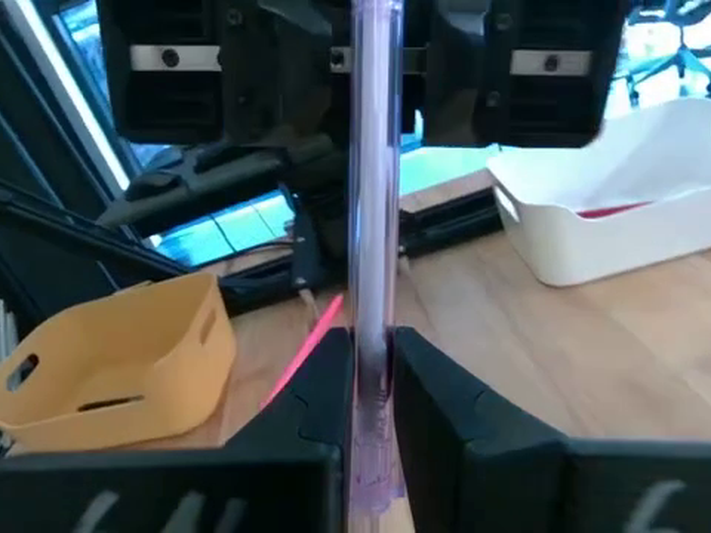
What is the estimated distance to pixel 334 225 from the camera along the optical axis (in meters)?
0.50

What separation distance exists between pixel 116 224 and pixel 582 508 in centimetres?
88.8

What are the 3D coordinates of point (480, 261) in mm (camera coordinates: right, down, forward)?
(120, -5, 470)

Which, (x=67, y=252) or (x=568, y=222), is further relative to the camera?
(x=67, y=252)

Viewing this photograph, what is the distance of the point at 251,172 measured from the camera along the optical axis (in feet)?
2.73

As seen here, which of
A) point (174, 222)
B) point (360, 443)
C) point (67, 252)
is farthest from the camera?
point (174, 222)

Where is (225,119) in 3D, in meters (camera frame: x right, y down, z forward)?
(-0.038, -0.043, 0.137)

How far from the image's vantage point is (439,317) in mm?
414

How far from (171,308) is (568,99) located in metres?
0.40

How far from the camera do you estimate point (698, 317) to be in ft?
1.08

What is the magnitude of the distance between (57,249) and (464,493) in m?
0.55

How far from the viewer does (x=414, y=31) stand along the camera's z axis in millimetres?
137

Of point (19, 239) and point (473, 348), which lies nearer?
point (473, 348)

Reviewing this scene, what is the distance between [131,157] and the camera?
334.6 cm

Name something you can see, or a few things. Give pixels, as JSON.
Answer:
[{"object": "clear purple pen", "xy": [374, 193]}]

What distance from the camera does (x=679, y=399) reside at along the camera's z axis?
28.2 cm

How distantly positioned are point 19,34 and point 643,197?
3.35m

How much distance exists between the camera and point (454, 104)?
5.59 inches
